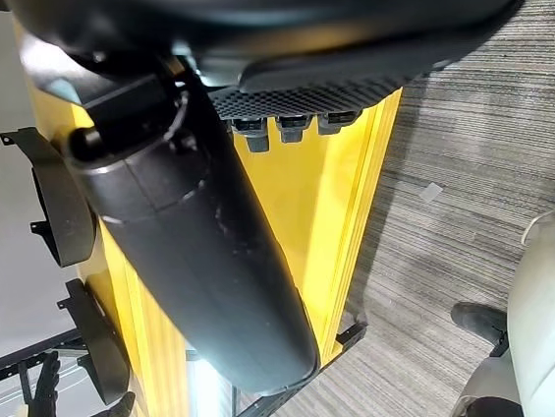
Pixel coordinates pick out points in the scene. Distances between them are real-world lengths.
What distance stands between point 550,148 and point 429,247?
27.0 centimetres

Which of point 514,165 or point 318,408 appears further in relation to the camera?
point 318,408

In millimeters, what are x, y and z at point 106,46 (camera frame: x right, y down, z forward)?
(-26, -24, 45)

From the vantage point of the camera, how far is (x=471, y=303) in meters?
0.646

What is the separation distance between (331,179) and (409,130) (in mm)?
280

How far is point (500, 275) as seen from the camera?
0.601 metres

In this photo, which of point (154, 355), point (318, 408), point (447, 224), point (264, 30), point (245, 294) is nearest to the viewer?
point (264, 30)

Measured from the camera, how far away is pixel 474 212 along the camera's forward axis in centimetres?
61.0

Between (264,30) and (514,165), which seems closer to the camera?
(264,30)

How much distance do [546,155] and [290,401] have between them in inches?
46.43

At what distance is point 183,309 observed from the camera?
6.9 cm

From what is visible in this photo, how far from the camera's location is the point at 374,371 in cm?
85.8

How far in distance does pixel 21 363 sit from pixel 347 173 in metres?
0.830

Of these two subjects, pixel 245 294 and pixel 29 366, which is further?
pixel 29 366

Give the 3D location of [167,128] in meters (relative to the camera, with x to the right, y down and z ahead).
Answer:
(-0.019, -0.014, 0.051)

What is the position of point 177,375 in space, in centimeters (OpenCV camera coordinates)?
(-12.4, 20.6, 35.3)

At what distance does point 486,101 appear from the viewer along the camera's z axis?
1.852ft

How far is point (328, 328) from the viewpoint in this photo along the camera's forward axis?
585mm

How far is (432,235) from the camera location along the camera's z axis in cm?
67.3

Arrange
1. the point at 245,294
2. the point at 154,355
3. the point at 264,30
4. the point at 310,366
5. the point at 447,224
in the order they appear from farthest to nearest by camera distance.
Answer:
the point at 447,224 > the point at 154,355 > the point at 310,366 > the point at 245,294 > the point at 264,30

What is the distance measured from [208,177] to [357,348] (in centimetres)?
96.8

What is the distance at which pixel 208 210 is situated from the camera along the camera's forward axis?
5.9 centimetres

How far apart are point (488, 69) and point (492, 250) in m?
0.333
